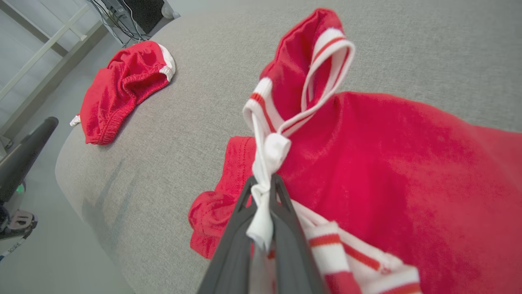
Tell me how far into the scene the garment located at (136, 74) sits, measured from the camera. Report lengths in centimeters.
29.7 centimeters
